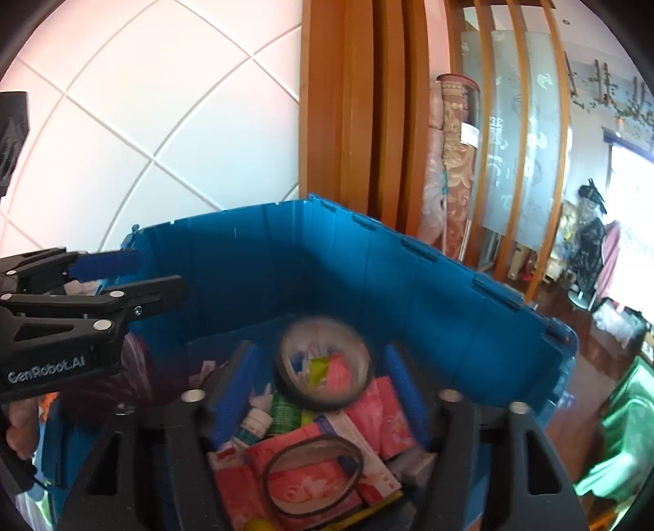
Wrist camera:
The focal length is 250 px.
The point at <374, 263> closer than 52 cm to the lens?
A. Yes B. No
A
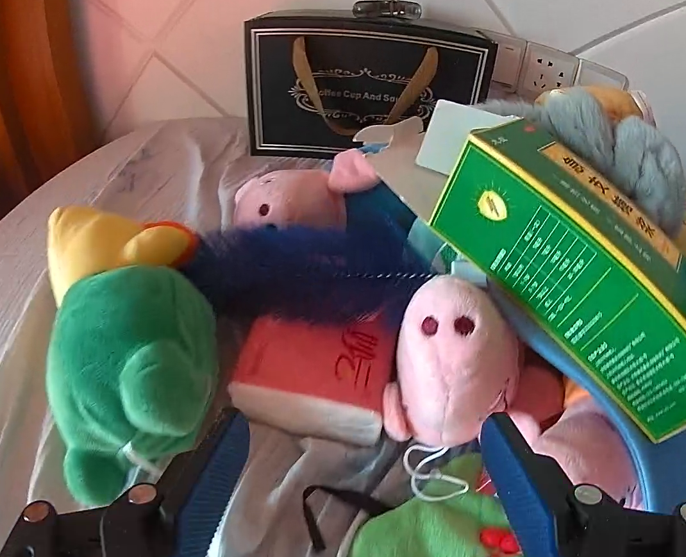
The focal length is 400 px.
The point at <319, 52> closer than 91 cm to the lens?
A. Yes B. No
A
